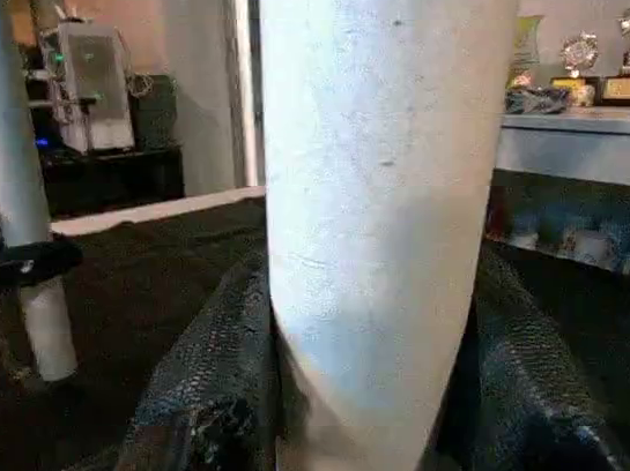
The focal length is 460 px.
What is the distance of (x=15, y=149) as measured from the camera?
0.310m

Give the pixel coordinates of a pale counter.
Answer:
(585,136)

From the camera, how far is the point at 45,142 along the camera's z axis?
130.4 cm

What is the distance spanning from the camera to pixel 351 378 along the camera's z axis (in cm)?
7.8

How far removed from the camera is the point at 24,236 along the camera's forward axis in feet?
1.062

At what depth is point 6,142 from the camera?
305 mm

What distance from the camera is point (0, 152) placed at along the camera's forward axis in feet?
1.001
